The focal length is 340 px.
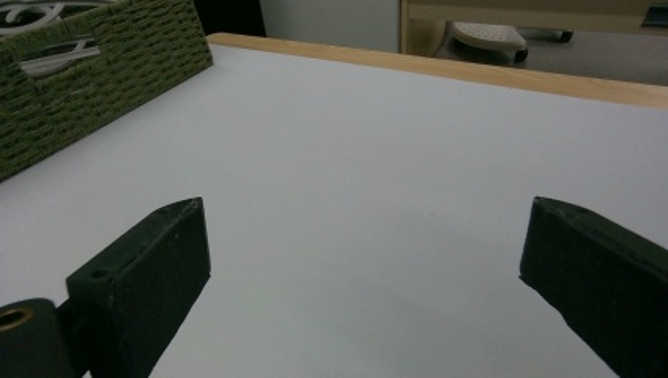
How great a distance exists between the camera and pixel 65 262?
274mm

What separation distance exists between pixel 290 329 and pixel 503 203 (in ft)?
0.60

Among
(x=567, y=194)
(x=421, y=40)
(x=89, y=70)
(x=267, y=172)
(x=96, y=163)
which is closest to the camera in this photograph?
(x=567, y=194)

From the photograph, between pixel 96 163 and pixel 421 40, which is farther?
pixel 421 40

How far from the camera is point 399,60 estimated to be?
0.50 m

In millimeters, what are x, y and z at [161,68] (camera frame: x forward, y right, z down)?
(471, -238, -166)

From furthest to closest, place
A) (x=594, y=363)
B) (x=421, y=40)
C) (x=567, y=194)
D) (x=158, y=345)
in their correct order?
(x=421, y=40) → (x=567, y=194) → (x=594, y=363) → (x=158, y=345)

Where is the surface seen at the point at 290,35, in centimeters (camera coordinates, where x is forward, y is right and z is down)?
(174.7, -21.9, -78.4)

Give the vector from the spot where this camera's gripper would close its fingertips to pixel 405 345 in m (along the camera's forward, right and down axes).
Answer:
(0.084, 0.033, 0.084)

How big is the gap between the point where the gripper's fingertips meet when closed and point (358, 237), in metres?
0.15

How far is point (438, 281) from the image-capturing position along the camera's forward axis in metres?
0.22

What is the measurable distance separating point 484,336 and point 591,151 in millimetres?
204

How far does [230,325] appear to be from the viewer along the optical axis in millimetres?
219

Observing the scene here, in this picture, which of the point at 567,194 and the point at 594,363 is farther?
the point at 567,194

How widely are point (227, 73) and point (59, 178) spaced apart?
0.843ft

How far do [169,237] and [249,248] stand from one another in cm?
19.5

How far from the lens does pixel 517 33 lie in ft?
5.45

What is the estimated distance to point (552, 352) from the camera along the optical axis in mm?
184

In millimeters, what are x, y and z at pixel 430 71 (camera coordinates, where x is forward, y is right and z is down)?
(455, 130, -156)

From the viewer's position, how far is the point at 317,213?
28.1 cm

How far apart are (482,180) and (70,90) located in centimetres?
45.4

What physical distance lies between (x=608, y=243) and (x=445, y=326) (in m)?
0.15

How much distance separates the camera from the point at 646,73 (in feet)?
4.69

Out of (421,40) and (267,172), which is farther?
(421,40)

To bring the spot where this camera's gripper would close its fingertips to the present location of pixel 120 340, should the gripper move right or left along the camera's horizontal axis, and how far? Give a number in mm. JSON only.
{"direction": "left", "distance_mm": 47}

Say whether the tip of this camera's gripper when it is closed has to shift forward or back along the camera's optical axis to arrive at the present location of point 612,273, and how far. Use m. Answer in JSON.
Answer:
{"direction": "back", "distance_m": 0.047}

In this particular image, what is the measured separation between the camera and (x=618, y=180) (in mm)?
266
